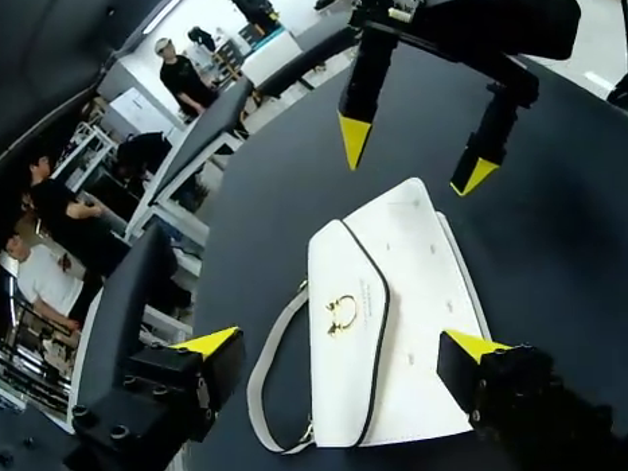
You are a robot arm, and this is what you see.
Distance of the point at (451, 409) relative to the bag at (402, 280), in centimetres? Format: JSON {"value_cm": 9.8}
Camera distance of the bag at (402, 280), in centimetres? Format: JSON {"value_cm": 19.6}
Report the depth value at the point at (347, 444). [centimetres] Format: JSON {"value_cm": 15.1}
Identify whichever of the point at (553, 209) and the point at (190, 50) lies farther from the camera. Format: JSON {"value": "point at (190, 50)"}
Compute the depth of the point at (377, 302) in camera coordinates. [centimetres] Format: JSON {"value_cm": 19.7}
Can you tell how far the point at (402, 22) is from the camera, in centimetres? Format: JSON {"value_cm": 13.3}
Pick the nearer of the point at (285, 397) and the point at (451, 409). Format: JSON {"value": "point at (451, 409)"}
